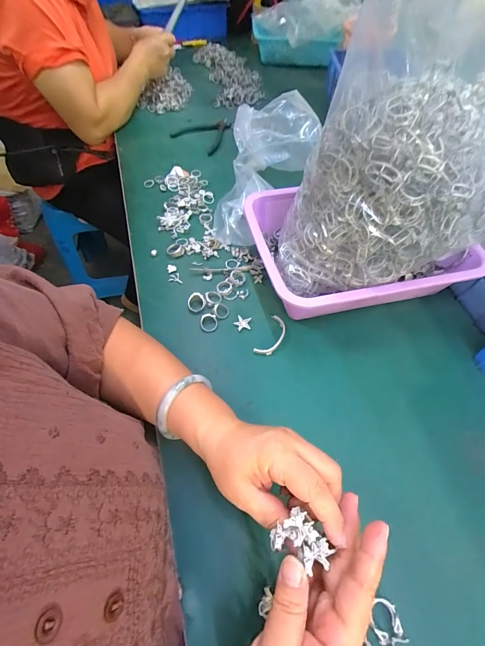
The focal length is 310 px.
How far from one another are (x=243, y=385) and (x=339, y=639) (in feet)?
0.758

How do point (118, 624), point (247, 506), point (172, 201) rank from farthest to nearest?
1. point (172, 201)
2. point (247, 506)
3. point (118, 624)

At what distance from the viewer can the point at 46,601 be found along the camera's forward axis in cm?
15.9

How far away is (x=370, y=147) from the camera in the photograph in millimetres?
261

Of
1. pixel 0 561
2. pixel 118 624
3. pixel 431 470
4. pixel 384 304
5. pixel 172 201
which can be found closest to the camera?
pixel 0 561

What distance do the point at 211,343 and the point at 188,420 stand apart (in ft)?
0.487

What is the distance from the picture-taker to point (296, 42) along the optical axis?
86.9 cm

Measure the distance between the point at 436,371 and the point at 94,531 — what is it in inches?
15.93

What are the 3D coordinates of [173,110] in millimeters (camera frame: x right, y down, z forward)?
(-164, -502, 728)

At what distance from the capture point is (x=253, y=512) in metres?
0.229

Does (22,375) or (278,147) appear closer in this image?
(22,375)

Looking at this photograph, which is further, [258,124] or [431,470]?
[258,124]

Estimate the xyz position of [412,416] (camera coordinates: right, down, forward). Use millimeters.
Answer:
(201, 111, 365)

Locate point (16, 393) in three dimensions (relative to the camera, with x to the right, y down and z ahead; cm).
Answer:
(-13.8, 4.3, 18.9)

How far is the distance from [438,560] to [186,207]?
22.90 inches

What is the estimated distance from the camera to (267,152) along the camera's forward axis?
58.7 cm

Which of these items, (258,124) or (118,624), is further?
(258,124)

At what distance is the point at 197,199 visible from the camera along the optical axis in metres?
0.565

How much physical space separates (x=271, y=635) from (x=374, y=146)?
1.160 ft

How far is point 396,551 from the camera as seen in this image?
0.296 m

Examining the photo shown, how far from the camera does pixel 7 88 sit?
2.056 ft

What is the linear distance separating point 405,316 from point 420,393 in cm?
12.0

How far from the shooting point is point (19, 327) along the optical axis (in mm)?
217
